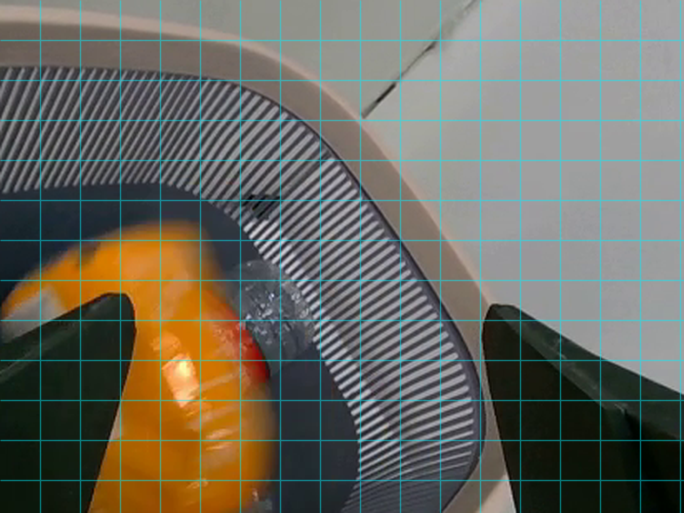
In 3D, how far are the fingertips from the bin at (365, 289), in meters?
0.212 meters.
